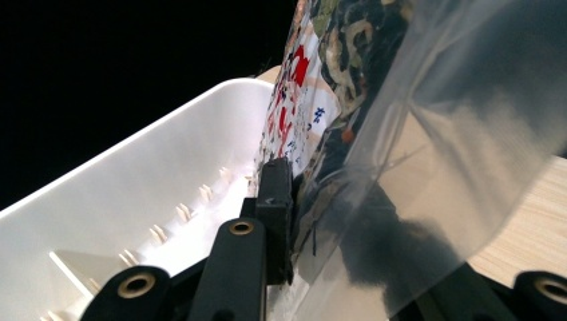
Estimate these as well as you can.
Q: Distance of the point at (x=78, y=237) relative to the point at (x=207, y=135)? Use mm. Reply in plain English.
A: I get 120 mm.
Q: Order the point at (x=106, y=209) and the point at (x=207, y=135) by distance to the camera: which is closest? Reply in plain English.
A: The point at (x=106, y=209) is nearer the lens.
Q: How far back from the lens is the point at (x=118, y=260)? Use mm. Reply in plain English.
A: It's about 212 mm away.
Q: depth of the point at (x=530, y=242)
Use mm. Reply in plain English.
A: Roughly 229 mm from the viewpoint.
